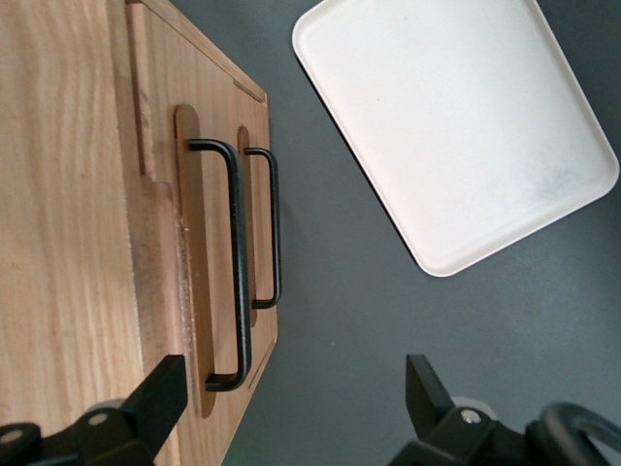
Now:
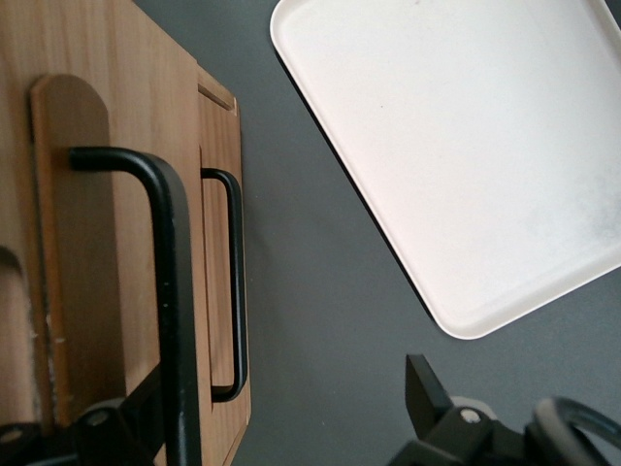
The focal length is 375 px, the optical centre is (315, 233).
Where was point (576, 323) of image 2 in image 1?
[524, 265]
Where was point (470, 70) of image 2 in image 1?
[445, 71]
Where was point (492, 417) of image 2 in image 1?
on the gripper
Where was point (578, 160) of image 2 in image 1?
[526, 140]
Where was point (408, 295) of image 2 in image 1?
[397, 244]
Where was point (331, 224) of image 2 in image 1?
[339, 190]
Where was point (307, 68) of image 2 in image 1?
[320, 70]
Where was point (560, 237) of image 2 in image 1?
[512, 199]
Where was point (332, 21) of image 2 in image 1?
[340, 34]
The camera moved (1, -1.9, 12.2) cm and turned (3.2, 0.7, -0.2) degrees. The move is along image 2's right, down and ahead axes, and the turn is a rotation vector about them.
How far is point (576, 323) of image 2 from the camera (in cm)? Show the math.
Same point in image 1: (524, 265)
Lens distortion: small
Corrected for the turn = (524, 265) rotated by (-3.2, -0.7, 0.2) degrees = (519, 287)
Shift in x = 519 - 576 = -57 px
Pixels from centre = 519 - 315 = 204 px
Depth = (focal length × move right - pixels from centre × move ahead) / shift = (375 × 1 - 204 × 12.2) / (-57) = (375 - 2488.8) / (-57) = -2113.8 / (-57) = 37.1 cm
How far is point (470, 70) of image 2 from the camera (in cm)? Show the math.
Same point in image 1: (445, 71)
Lens distortion: small
Corrected for the turn = (445, 71) rotated by (-3.2, -0.7, 0.2) degrees = (438, 96)
Shift in x = 438 - 470 = -32 px
Pixels from centre = 438 - 315 = 123 px
Depth = (focal length × move right - pixels from centre × move ahead) / shift = (375 × 1 - 123 × 12.2) / (-32) = (375 - 1500.6) / (-32) = -1125.6 / (-32) = 35.2 cm
